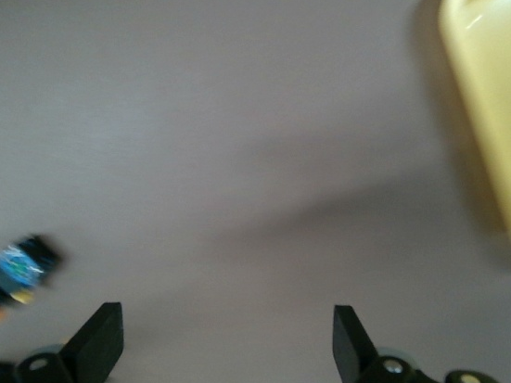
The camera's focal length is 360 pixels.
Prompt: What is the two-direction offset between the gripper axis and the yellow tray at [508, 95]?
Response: The in-plane displacement from the gripper axis to the yellow tray at [508, 95] amounts to 23 cm to the right and 12 cm up.

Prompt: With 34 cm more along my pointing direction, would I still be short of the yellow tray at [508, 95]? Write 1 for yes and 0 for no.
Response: 0

